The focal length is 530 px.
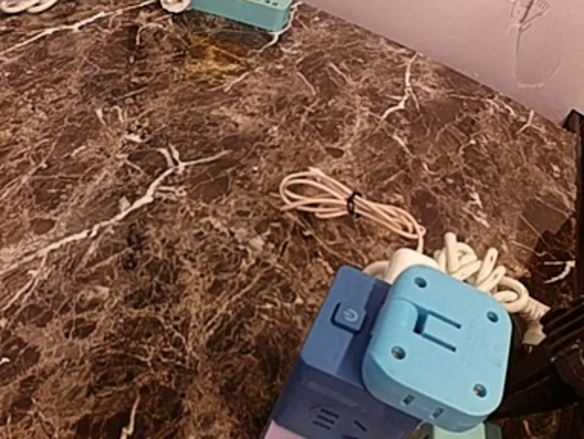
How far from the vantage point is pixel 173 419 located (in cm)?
25.6

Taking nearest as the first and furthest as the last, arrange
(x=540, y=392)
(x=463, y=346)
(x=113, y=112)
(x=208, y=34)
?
(x=463, y=346) → (x=540, y=392) → (x=113, y=112) → (x=208, y=34)

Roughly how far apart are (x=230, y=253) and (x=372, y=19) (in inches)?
20.66

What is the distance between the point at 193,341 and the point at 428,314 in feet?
0.472

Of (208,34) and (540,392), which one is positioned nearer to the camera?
(540,392)

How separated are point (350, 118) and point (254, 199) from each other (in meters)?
0.160

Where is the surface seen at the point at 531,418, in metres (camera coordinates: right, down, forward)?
(0.160, 0.130, 0.306)

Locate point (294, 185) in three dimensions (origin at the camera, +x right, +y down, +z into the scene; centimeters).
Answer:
(0.2, -2.6, 40.7)

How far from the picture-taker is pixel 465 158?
498 millimetres

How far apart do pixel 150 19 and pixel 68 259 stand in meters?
0.353

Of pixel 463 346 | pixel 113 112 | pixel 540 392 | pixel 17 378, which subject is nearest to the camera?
pixel 463 346

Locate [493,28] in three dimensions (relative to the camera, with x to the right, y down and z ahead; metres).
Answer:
(0.282, -0.264, 0.663)

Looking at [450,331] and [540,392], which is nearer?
[450,331]

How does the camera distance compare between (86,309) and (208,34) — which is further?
(208,34)

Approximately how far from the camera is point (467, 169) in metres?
0.485

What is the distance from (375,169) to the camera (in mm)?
448

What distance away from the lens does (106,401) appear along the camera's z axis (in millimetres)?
253

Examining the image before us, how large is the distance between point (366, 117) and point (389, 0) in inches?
11.81

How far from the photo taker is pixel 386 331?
196 millimetres

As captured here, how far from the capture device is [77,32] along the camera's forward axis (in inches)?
19.69

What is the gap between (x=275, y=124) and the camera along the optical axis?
1.504ft

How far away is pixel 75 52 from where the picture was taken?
47.3cm

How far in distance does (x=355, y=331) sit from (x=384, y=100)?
37.7cm
